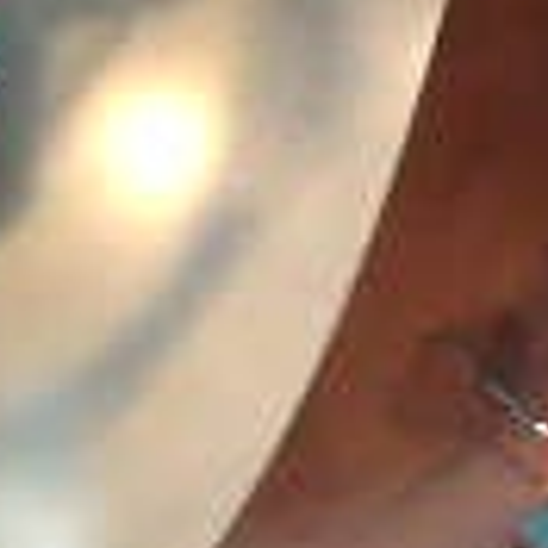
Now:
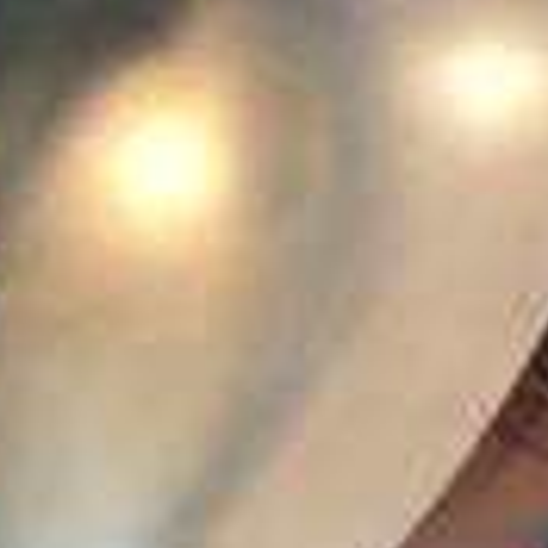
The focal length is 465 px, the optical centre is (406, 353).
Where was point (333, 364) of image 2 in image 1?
[78, 421]
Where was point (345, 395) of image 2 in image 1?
[96, 441]
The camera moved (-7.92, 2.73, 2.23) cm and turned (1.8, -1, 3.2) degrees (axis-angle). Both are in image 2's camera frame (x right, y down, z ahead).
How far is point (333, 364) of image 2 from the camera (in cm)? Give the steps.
Match in image 1: (78, 421)
Lens distortion: too large to triangulate
Depth by eye ≈ 10.1 cm
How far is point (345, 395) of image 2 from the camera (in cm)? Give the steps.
Match in image 1: (96, 441)
Lens distortion: too large to triangulate
Depth by eye ≈ 10.7 cm
